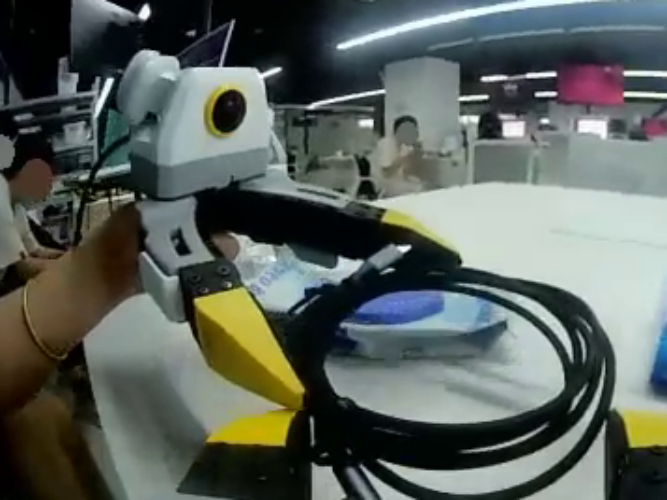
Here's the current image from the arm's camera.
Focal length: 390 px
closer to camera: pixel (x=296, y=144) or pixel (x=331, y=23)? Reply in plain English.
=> Of pixel (x=296, y=144) and pixel (x=331, y=23), the one in front from the camera's view is pixel (x=331, y=23).
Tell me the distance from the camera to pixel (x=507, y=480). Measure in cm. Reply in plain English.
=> From where the picture was taken, pixel (x=507, y=480) is about 13 centimeters away.
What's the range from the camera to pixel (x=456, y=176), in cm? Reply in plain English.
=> From the viewpoint of this photo, pixel (x=456, y=176) is 299 centimeters away.
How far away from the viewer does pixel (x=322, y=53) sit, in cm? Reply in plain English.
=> The distance between the camera and pixel (x=322, y=53) comes out to 505 centimeters.
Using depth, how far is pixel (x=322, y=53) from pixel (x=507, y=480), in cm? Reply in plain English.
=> The distance separating pixel (x=322, y=53) and pixel (x=507, y=480) is roughly 566 centimeters.
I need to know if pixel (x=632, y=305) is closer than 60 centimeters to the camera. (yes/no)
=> yes
